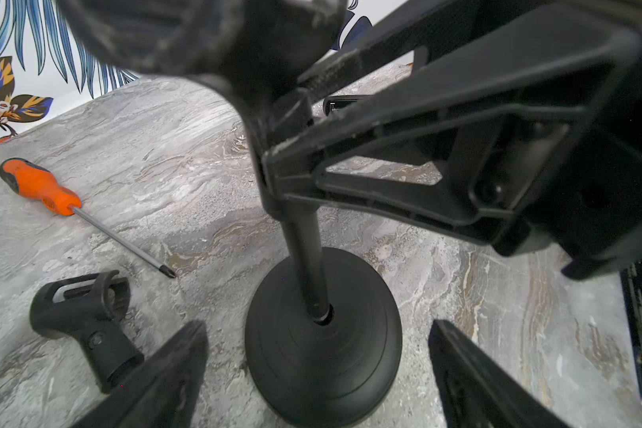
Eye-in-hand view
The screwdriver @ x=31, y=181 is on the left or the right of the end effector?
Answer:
Left for the screwdriver @ x=31, y=181.
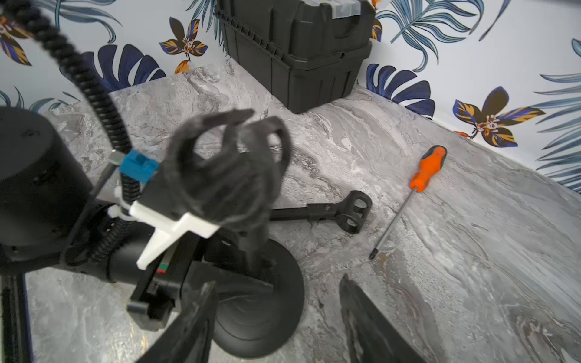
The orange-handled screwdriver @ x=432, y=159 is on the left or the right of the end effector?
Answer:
Right for the orange-handled screwdriver @ x=432, y=159.
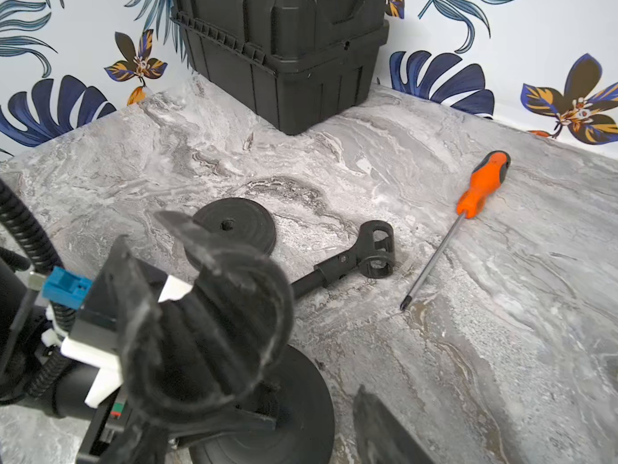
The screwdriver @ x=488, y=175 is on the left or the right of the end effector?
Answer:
Right for the screwdriver @ x=488, y=175.
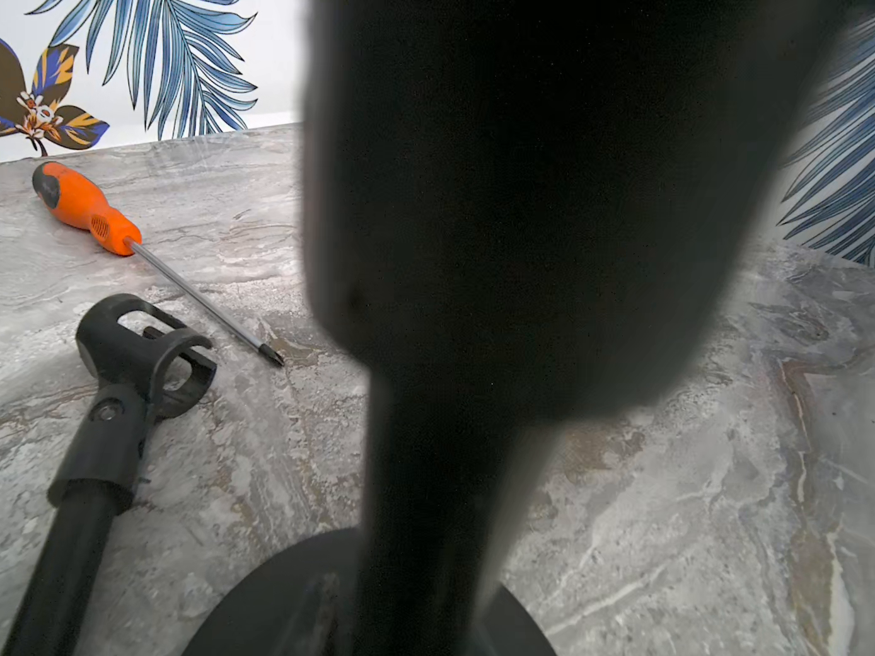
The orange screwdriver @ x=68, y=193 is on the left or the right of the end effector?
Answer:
Left for the orange screwdriver @ x=68, y=193.
